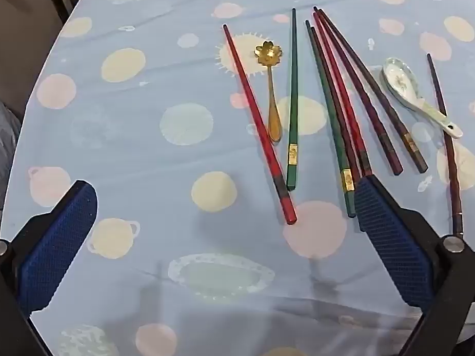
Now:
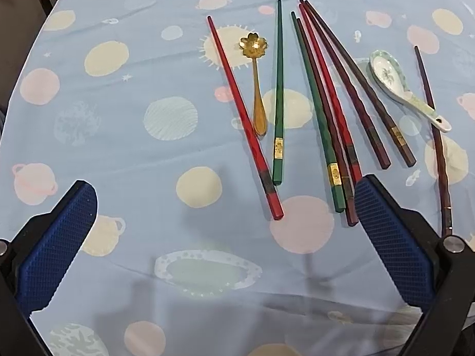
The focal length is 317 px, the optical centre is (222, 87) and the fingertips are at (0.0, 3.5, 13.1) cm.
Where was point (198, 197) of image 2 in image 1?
[212, 202]
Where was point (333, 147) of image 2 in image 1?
[346, 153]
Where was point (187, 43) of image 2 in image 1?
[203, 50]
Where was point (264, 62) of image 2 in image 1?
[279, 70]
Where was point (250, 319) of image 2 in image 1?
[262, 323]
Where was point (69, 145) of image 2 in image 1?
[85, 149]
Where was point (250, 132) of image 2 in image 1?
[264, 138]
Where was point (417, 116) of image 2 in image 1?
[429, 123]
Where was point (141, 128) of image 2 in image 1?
[157, 133]
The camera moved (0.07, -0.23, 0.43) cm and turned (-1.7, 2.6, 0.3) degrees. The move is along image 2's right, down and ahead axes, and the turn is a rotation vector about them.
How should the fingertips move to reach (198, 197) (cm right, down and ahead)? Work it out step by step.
In image 1: (212, 202)
Lens distortion: small
Corrected for the turn = (212, 202) rotated by (1.7, -2.6, -0.3) degrees = (198, 192)
Parallax in y = 192 − 197 = -5 px, too small to triangulate
Depth ≈ 23.2 cm
Right of the camera ≈ -1.8 cm
Down from the camera ≈ 8.5 cm
Offset = (right, down, depth) − fingertips = (-1.8, 8.5, 23.2) − (0.0, 3.5, 13.1) = (-1.8, 5.0, 10.1) cm
Between the fingers? no
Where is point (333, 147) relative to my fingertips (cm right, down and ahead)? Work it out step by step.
In image 1: (346, 153)
Lens distortion: too large to triangulate
Depth ≈ 25.0 cm
Right of the camera ≈ 9.2 cm
Down from the camera ≈ 5.0 cm
Offset = (right, down, depth) − fingertips = (9.2, 5.0, 25.0) − (0.0, 3.5, 13.1) = (9.2, 1.5, 11.9) cm
Between the fingers? no
